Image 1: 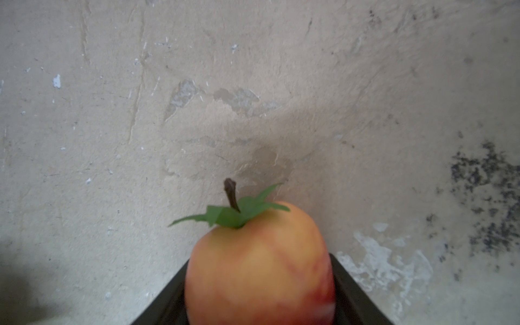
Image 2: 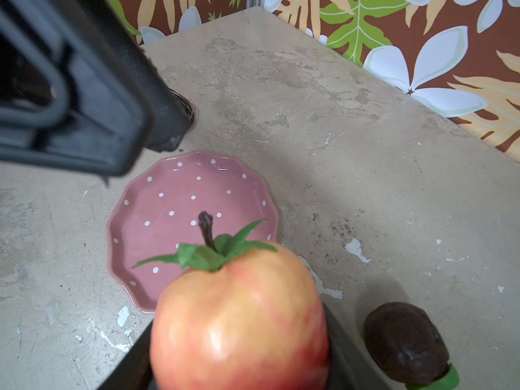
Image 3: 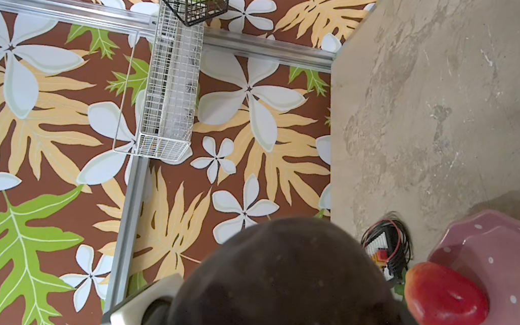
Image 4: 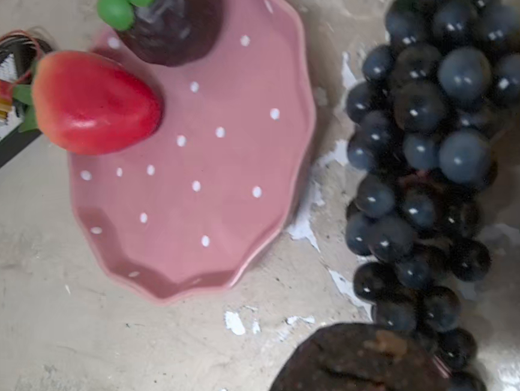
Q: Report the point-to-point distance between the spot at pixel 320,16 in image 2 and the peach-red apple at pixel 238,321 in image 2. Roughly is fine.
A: About 67 cm apart.
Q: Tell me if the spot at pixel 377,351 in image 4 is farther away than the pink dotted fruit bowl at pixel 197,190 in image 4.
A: no
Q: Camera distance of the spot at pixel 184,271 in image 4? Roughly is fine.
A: Maybe 26 cm.
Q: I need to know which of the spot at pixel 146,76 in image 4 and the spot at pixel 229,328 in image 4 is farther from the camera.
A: the spot at pixel 146,76 in image 4
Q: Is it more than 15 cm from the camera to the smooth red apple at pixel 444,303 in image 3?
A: yes
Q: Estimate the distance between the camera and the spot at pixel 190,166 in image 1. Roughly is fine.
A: I'd say 11 cm.
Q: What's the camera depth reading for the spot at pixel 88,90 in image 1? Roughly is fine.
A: About 12 cm.
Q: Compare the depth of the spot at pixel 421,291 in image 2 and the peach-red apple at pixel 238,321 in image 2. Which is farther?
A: Probably the spot at pixel 421,291 in image 2.
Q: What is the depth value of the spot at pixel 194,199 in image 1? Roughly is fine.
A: Estimated at 11 cm.
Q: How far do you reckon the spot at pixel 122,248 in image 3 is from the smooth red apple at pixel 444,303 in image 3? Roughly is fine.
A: They're about 54 cm apart.
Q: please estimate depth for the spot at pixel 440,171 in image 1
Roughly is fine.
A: 10 cm.
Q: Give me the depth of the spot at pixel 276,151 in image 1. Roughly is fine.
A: About 11 cm from the camera.
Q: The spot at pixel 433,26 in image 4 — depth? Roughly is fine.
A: Looks like 17 cm.
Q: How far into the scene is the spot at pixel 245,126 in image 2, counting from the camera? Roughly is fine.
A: About 37 cm from the camera.
